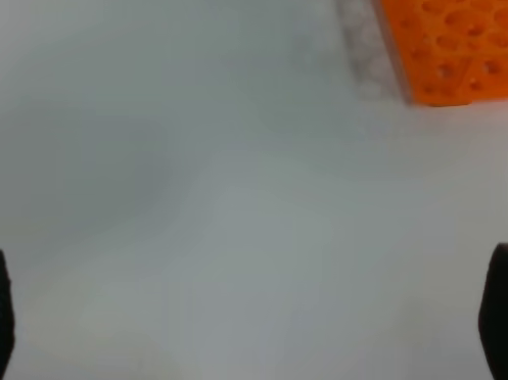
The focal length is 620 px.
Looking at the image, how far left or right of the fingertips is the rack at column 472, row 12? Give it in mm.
146 mm to the right
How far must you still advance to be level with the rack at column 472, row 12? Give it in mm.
283 mm
